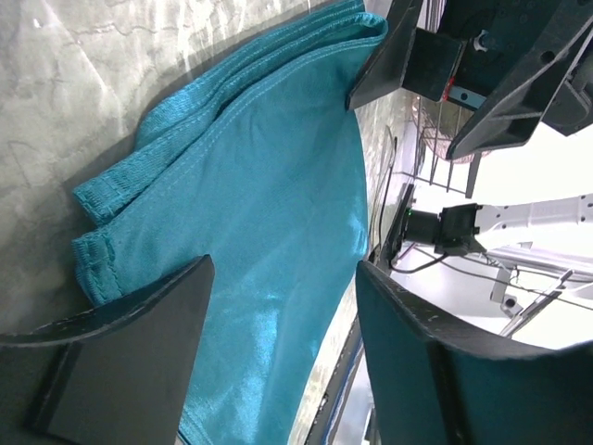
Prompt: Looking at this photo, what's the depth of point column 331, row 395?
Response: 0.430 metres

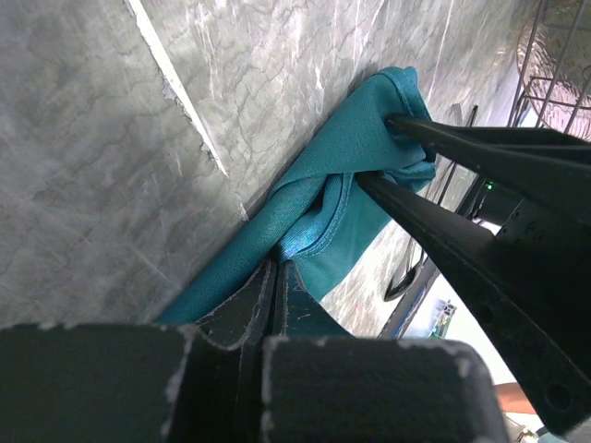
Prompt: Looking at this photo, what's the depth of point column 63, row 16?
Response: 0.067 metres

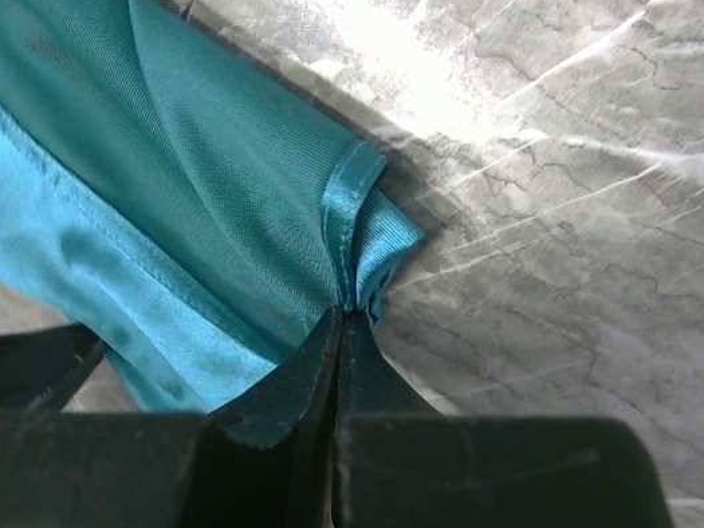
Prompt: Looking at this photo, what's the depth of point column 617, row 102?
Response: 0.096 metres

